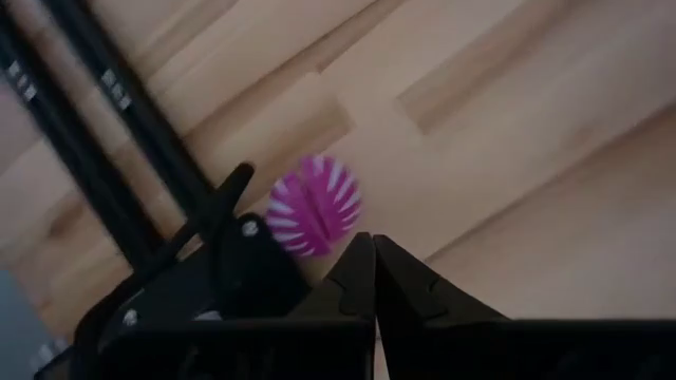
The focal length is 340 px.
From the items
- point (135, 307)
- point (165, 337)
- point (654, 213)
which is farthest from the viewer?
point (135, 307)

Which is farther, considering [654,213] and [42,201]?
[42,201]

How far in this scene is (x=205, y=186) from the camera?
0.227 meters

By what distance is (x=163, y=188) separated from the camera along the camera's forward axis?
240mm

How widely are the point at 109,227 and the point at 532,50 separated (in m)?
0.302

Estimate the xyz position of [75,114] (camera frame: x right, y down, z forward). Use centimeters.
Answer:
(-19.1, -5.7, 24.4)

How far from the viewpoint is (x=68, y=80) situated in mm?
247

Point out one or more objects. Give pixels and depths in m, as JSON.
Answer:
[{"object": "dark frame rail", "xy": [104, 177], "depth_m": 0.238}]

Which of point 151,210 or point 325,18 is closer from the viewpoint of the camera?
point 325,18

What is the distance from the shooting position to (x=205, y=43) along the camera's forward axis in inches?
9.17

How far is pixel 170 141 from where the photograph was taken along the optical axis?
228 millimetres

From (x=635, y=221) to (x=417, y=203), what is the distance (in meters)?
0.127

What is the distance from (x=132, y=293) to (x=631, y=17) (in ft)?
1.158

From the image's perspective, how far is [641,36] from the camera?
0.193 metres

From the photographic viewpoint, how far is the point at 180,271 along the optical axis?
21.7 centimetres

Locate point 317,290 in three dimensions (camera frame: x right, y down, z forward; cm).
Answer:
(-0.5, 1.9, 6.8)

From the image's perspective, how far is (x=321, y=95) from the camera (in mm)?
223
